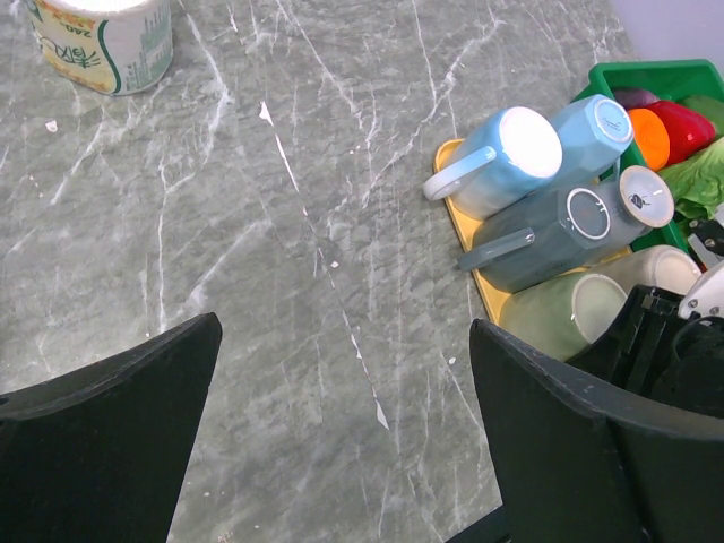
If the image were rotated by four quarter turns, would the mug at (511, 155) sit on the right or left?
right
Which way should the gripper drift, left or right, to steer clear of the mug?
left
